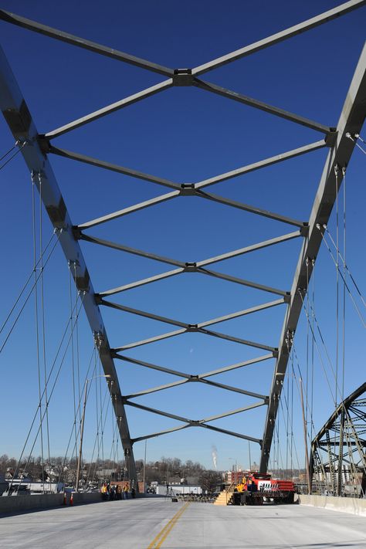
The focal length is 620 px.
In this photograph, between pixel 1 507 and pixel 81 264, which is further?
pixel 81 264

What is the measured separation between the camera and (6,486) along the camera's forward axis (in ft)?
167

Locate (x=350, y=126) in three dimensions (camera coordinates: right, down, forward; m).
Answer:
(5.99, -5.29, 22.00)

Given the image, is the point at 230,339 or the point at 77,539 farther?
the point at 230,339

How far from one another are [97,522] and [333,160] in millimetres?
15606

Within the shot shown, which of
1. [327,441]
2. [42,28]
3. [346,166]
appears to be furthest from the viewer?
[327,441]

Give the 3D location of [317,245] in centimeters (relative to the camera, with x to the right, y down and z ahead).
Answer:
(657, -139, 3009)

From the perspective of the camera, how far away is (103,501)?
41062mm

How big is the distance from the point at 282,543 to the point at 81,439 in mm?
31054

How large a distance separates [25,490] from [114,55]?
1810 inches

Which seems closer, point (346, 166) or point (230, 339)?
point (346, 166)

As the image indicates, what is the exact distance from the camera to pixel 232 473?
54688 millimetres

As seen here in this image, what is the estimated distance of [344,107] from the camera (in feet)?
71.2

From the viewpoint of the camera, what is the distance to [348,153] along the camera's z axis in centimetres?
2323

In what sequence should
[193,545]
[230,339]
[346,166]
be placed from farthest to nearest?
[230,339]
[346,166]
[193,545]

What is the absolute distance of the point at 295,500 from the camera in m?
35.8

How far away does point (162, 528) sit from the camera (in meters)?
14.1

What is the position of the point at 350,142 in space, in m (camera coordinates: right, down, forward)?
(6.15, -4.83, 22.58)

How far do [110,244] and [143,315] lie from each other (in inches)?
302

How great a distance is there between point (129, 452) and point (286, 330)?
25.6 metres

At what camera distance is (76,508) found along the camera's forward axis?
25.9m

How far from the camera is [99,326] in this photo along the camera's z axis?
4106 centimetres

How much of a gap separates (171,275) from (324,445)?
120 ft
